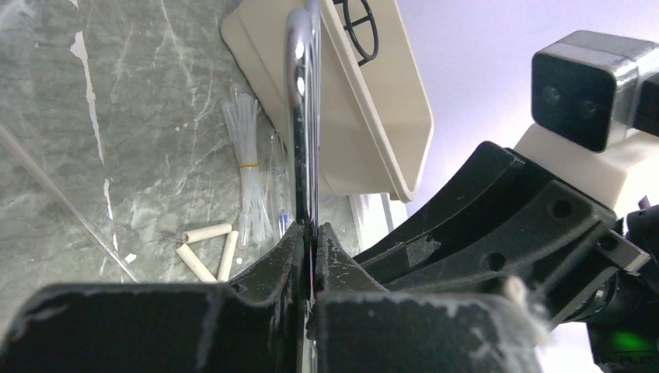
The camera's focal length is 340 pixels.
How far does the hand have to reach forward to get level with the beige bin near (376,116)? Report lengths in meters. 0.189 m
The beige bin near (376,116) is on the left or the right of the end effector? right
